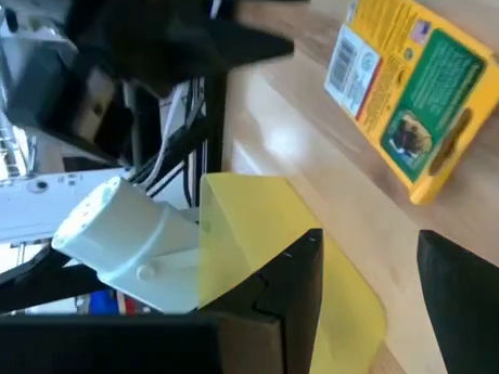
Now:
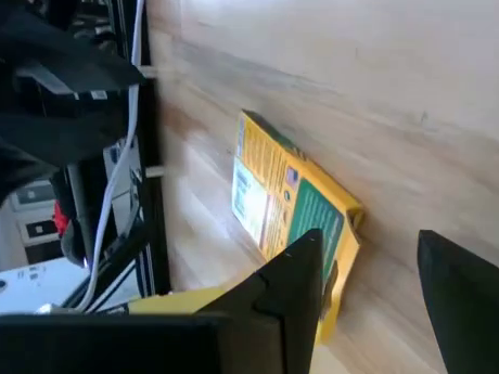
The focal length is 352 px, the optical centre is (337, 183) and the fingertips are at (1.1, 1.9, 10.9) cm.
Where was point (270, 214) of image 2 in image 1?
[379, 78]
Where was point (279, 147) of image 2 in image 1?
[408, 1]
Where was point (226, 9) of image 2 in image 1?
out of view
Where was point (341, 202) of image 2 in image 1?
[483, 48]
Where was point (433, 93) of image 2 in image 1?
out of view
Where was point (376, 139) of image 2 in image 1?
out of view
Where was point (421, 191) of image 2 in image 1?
out of view
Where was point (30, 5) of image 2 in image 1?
out of view
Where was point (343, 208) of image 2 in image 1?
[487, 53]
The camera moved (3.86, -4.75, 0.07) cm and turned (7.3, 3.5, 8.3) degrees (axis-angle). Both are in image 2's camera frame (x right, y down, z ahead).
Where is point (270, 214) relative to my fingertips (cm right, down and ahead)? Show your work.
In image 1: (379, 78)
Lens distortion: small
Corrected for the turn = (379, 78) rotated by (-7.3, -3.5, -8.3) degrees = (345, 122)
Shift in y = 122 − 214 = -92 px
Pixels from centre = 122 − 183 = -61 px
Depth = (focal length × move down − pixels from centre × move ahead) ÷ shift = (352 × (-4.75) − (-61) × 0.07) ÷ (-92) = (-1672 − (-4.27)) ÷ (-92) = -1667.73 ÷ (-92) = 18.1 cm
Right of the camera = (x − centre x) × depth ÷ focal length = (270 − 337) × 18.1 ÷ 352 = -3.4 cm
Down from the camera = (y − centre y) × depth ÷ focal length = (214 − 183) × 18.1 ÷ 352 = 1.6 cm
From the fingertips = (right, down, depth) − fingertips = (-3.4, 1.6, 18.1) − (1.1, 1.9, 10.9) = (-4.5, -0.3, 7.2) cm
Between the fingers? no
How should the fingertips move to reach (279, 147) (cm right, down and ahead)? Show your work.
In image 1: (408, 1)
Lens distortion: small
Corrected for the turn = (408, 1) rotated by (-7.3, -3.5, -8.3) degrees = (361, 50)
Shift in y = 50 − 147 = -97 px
Pixels from centre = 50 − 183 = -133 px
Depth = (focal length × move down − pixels from centre × move ahead) ÷ shift = (352 × (-4.75) − (-133) × 0.07) ÷ (-97) = (-1672 − (-9.31)) ÷ (-97) = -1662.69 ÷ (-97) = 17.1 cm
Right of the camera = (x − centre x) × depth ÷ focal length = (279 − 337) × 17.1 ÷ 352 = -2.8 cm
Down from the camera = (y − centre y) × depth ÷ focal length = (147 − 183) × 17.1 ÷ 352 = -1.7 cm
From the fingertips = (right, down, depth) − fingertips = (-2.8, -1.7, 17.1) − (1.1, 1.9, 10.9) = (-3.9, -3.6, 6.2) cm
Between the fingers? no
